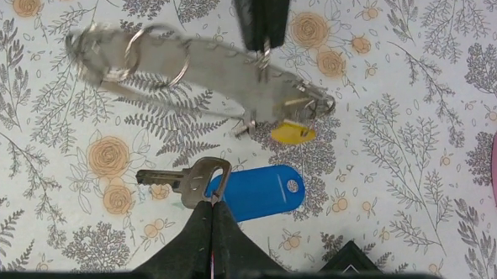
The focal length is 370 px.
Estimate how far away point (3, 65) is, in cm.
34.8
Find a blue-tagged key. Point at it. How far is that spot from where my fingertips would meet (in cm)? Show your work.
Where the fingertips would meet: pixel (212, 209), depth ≈ 14.9 cm
Blue-tagged key: pixel (264, 192), depth ≈ 16.4 cm
Forward = object depth − fingertip depth = 16.4 − 14.9 = 1.5 cm
Right of the fingertips ≈ 2.3 cm
Down from the fingertips ≈ -0.6 cm
Straight-line distance = √(forward² + right² + down²) = √(1.5² + 2.3² + (-0.6)²) = 2.8 cm
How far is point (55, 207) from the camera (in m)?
0.336
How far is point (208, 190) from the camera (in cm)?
15.8
